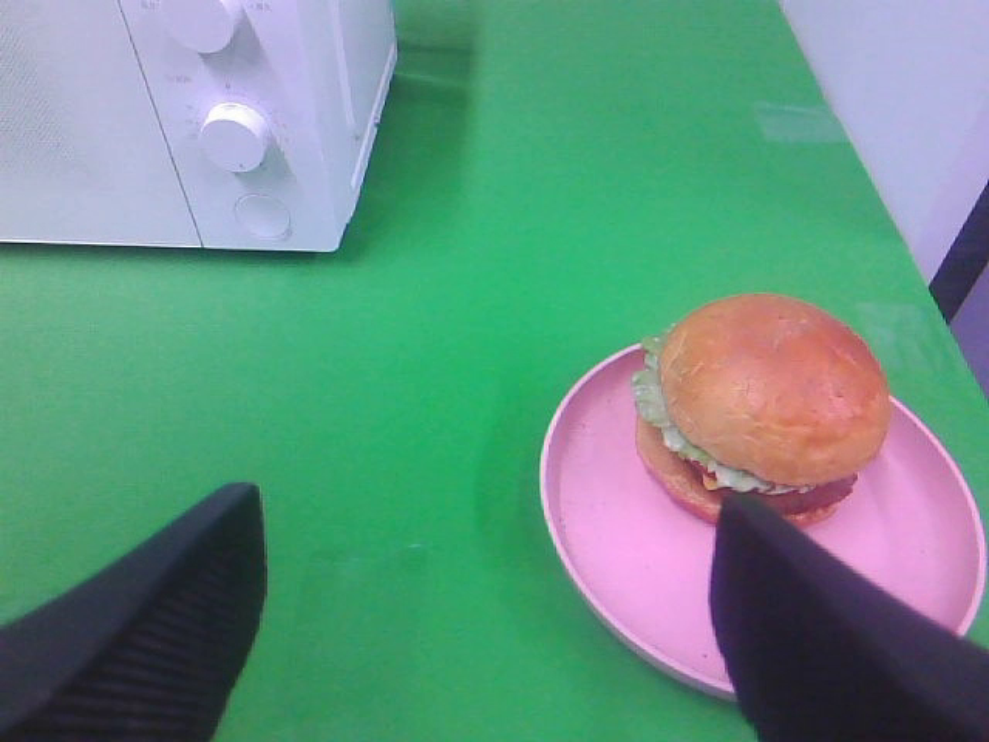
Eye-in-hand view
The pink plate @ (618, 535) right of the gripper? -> yes
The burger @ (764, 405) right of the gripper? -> yes
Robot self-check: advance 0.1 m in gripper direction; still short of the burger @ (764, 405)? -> yes
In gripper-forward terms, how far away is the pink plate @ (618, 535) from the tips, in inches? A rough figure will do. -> about 9 in
